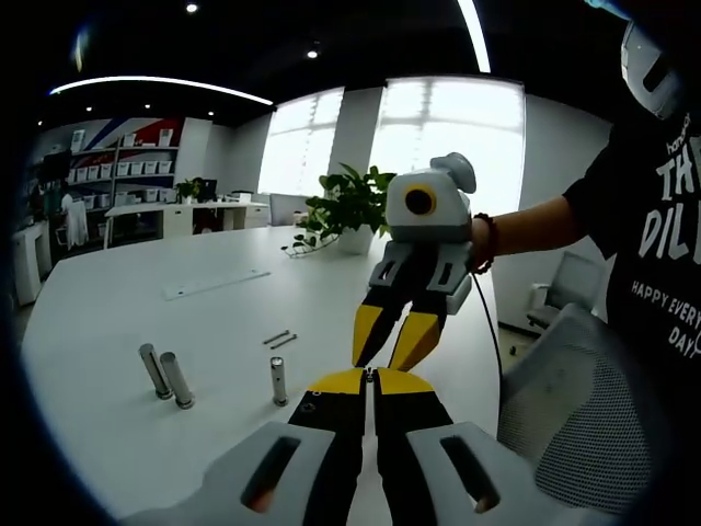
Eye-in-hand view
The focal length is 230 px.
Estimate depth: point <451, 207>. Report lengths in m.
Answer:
roughly 0.176 meters
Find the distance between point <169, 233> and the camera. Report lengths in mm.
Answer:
roughly 1983 millimeters
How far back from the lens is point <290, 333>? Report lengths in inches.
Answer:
roughly 13.8 inches
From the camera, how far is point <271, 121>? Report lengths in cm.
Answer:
roughly 369.5 centimeters
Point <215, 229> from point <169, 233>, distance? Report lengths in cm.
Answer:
roughly 119.5 centimeters
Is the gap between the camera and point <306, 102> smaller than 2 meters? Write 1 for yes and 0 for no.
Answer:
0
